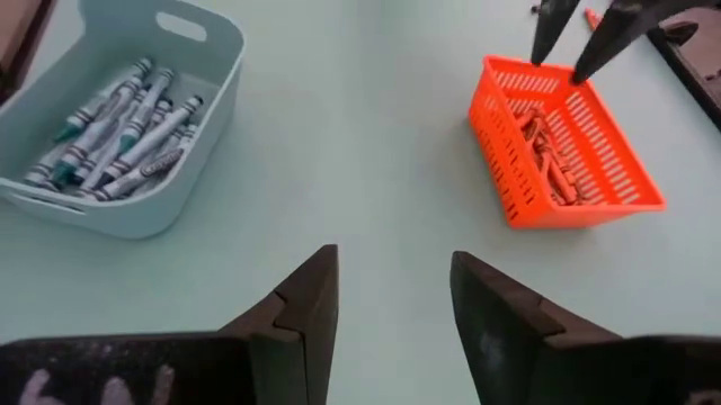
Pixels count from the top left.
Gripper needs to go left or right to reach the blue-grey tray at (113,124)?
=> Confirmed: left.
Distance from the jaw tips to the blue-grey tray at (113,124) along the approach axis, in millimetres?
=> Approx. 130 mm.
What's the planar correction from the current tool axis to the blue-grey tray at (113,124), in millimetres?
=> Move 168 mm left and 24 mm up.
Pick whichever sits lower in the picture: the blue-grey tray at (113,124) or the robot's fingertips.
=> In the picture, the robot's fingertips appear lower than the blue-grey tray at (113,124).
